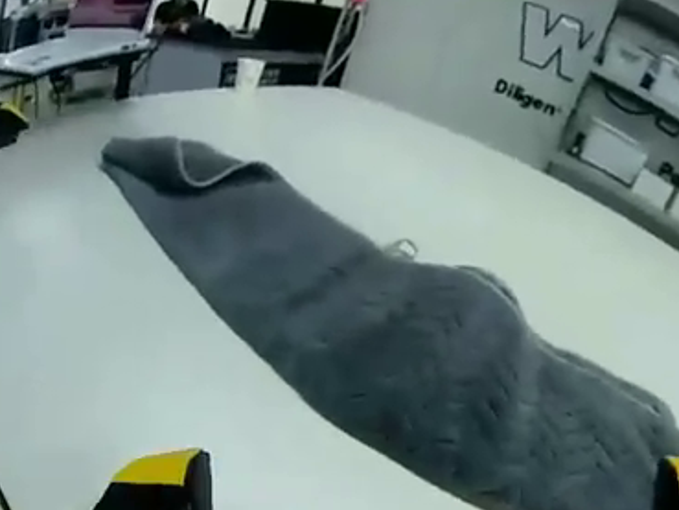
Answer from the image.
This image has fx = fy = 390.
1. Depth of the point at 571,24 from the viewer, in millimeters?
The camera is 1968 millimetres from the point at 571,24.
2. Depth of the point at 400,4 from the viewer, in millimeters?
The camera is 2462 millimetres from the point at 400,4.
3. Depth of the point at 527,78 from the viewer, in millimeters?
The camera is 2285 millimetres from the point at 527,78.
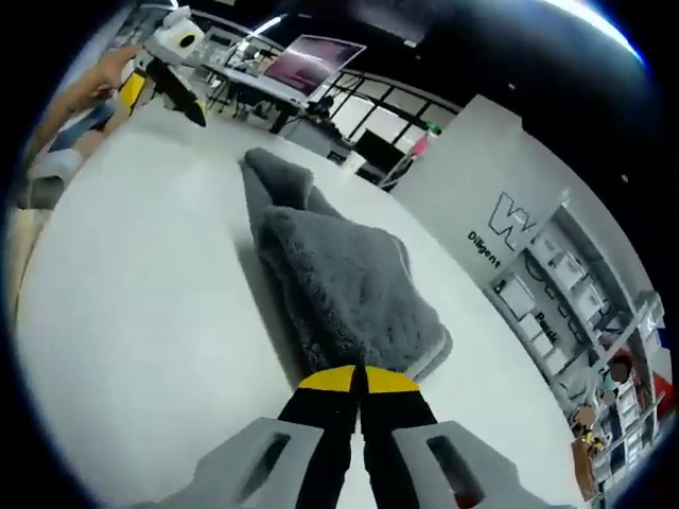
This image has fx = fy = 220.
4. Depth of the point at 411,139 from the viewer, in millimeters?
The camera is 3447 millimetres from the point at 411,139.
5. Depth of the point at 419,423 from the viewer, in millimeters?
The camera is 60 millimetres from the point at 419,423.
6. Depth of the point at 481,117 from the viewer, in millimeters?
The camera is 2082 millimetres from the point at 481,117.
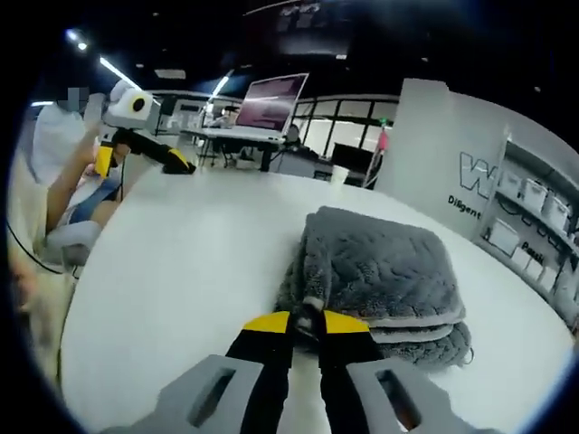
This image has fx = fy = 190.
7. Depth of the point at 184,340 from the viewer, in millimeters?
The camera is 91 millimetres from the point at 184,340.
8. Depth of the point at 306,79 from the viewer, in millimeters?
The camera is 476 millimetres from the point at 306,79.
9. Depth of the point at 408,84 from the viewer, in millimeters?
The camera is 1985 millimetres from the point at 408,84.
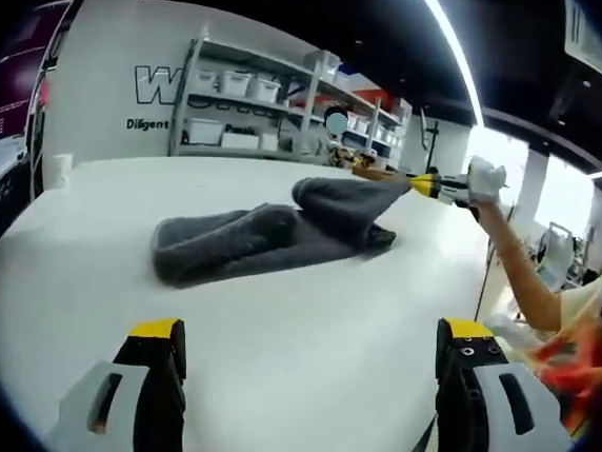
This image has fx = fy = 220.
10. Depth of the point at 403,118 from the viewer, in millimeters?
The camera is 4179 millimetres from the point at 403,118.
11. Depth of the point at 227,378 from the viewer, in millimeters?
The camera is 121 millimetres from the point at 227,378.
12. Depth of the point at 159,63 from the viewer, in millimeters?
The camera is 1637 millimetres from the point at 159,63.
